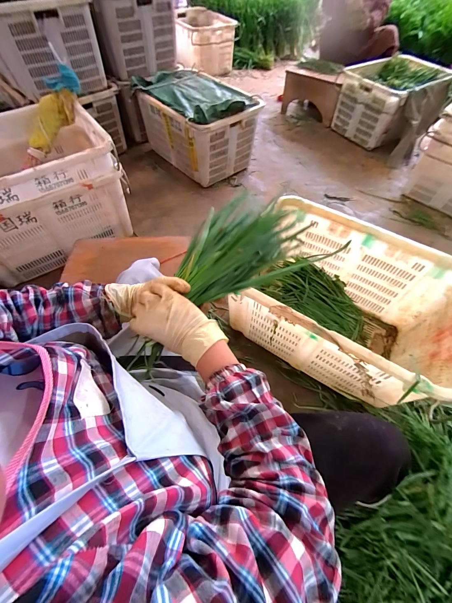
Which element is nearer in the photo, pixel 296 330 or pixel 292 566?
pixel 292 566

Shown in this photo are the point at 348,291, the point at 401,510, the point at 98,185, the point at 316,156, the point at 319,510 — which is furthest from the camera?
the point at 316,156

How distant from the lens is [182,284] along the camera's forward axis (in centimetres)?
41.2

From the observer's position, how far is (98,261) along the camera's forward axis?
0.88 meters

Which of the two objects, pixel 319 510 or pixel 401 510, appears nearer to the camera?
pixel 319 510

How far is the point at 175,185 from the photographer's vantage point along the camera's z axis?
1443mm

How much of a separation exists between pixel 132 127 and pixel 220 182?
24.82 inches

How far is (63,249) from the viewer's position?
1045 mm

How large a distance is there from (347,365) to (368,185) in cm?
121.9

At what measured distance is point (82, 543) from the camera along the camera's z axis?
0.14 meters

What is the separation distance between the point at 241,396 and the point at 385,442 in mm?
255

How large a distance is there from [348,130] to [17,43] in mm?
1726

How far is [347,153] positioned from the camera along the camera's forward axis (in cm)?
163.0

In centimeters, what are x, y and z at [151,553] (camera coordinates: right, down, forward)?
(-4.5, 15.2, 15.6)

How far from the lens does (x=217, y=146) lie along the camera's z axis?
1.28m

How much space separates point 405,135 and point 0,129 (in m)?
1.96

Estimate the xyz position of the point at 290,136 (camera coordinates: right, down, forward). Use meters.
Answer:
(0.436, -1.106, 1.743)

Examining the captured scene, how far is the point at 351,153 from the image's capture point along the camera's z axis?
1.63m

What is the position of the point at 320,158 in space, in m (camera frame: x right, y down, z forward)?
(0.585, -0.889, 1.611)

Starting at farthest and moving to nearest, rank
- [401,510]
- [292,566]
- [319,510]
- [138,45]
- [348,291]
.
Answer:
[138,45], [348,291], [401,510], [319,510], [292,566]

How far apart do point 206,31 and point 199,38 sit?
6.0cm

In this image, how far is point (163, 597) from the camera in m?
0.13

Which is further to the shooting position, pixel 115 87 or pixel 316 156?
pixel 316 156
